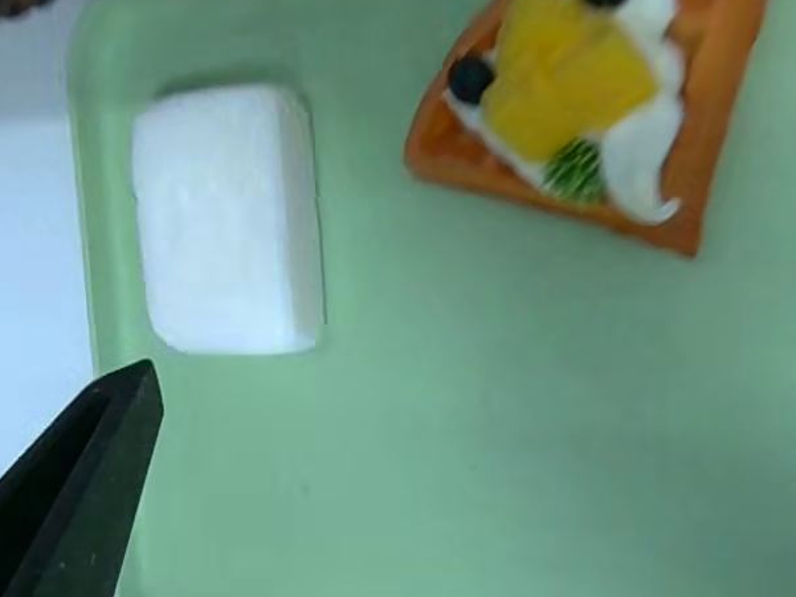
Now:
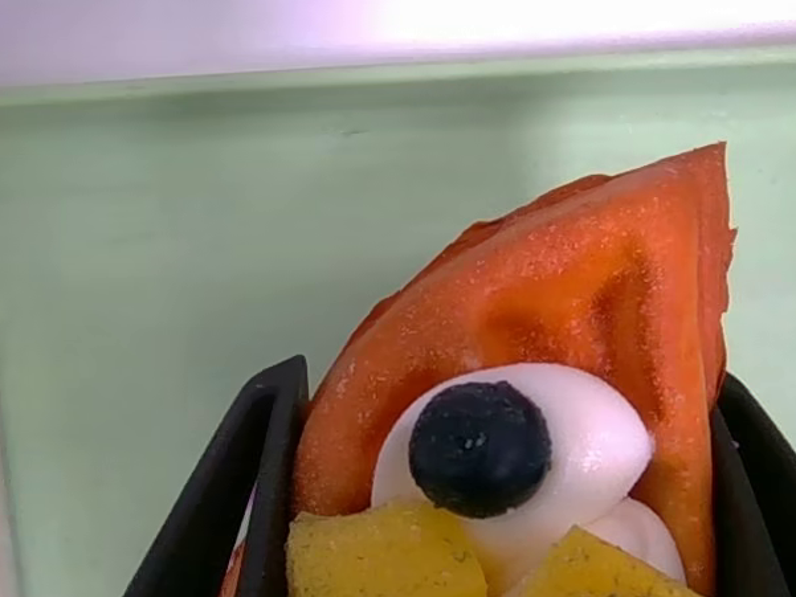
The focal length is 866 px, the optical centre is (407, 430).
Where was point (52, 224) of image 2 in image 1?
[355, 33]
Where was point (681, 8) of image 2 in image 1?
out of view
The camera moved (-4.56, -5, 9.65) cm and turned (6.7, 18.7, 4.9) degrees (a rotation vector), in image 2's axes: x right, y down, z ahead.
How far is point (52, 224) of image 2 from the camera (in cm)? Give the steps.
Same point in image 1: (355, 33)
Lens distortion: small
Corrected for the turn = (355, 33) rotated by (-6.7, -18.7, -4.9) degrees = (33, 142)
Parallax in y = 142 − 224 = -82 px
Pixels from centre = 142 − 430 = -288 px
Depth = (focal length × move down − pixels from centre × move ahead) ÷ parallax = (866 × (-5) − (-288) × 9.65) ÷ (-82) = (-4330 − (-2779.2)) ÷ (-82) = -1550.8 ÷ (-82) = 18.9 cm
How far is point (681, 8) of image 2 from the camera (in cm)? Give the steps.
Same point in image 1: out of view, so can't triangulate
Depth ≈ 16.4 cm
